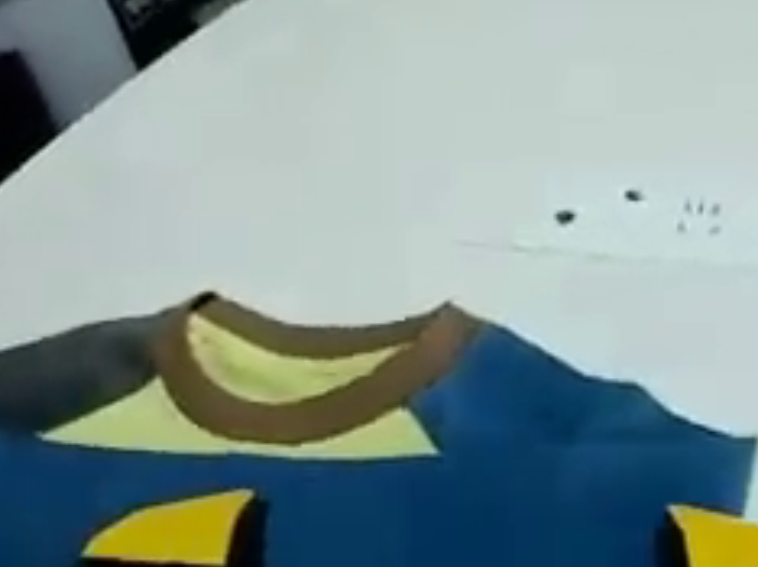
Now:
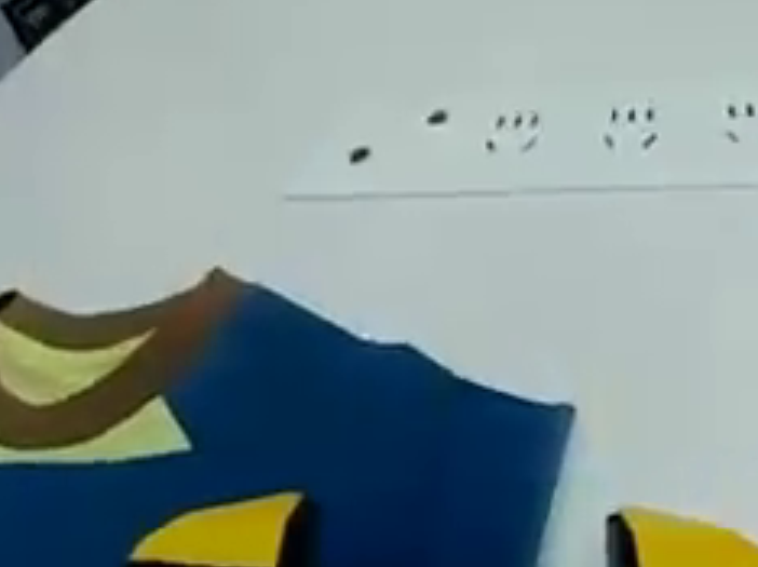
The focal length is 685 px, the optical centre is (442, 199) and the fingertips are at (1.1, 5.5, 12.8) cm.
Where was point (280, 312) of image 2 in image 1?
[512, 345]
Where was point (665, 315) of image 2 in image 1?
out of view
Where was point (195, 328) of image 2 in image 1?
[439, 352]
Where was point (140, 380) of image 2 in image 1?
[381, 391]
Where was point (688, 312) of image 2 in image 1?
out of view
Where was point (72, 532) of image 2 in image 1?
[311, 519]
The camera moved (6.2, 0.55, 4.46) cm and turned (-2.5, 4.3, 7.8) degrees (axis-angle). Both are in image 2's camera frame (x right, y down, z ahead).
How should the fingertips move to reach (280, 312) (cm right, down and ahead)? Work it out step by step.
Match in image 1: (512, 345)
Lens distortion: small
With the camera's turn undone = (512, 345) rotated by (2.5, -4.3, -7.8) degrees = (477, 306)
Disparity in x = 477 - 280 = 197 px
Pixels from centre = 477 - 442 = 35 px
Depth = (focal length × move right - pixels from centre × move ahead) / disparity = (685 × 6.2 - 35 × 4.46) / 197 = (4247 - 156.1) / 197 = 4090.9 / 197 = 20.8 cm
Right of the camera ≈ -5.1 cm
Down from the camera ≈ 3.5 cm
From the fingertips = (right, down, depth) - fingertips = (-5.1, 3.5, 20.8) - (1.1, 5.5, 12.8) = (-6.2, -2.0, 8.0) cm
Between the fingers? no
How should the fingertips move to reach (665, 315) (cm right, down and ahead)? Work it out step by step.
Match in image 1: out of view, so can't triangulate
Estimated depth ≈ 16.8 cm
Right of the camera ≈ 5.7 cm
Down from the camera ≈ 3.0 cm
From the fingertips = (right, down, depth) - fingertips = (5.7, 3.0, 16.8) - (1.1, 5.5, 12.8) = (4.6, -2.5, 4.0) cm
Between the fingers? no
